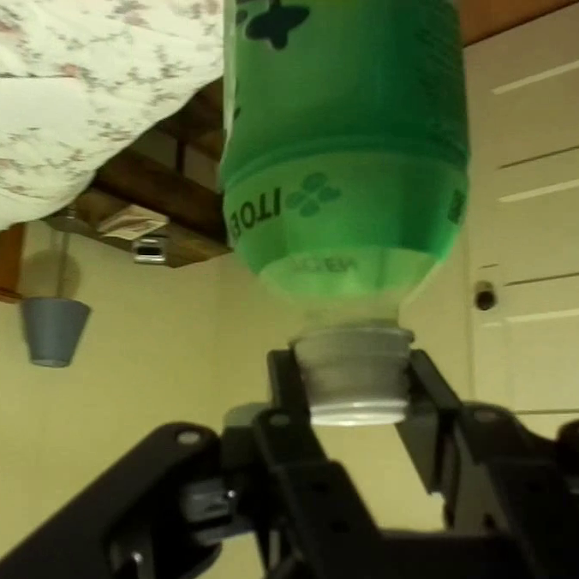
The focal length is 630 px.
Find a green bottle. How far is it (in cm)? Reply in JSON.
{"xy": [345, 170], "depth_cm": 13.9}
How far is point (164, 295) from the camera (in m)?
2.498
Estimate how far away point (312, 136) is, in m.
0.142
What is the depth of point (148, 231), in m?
2.079
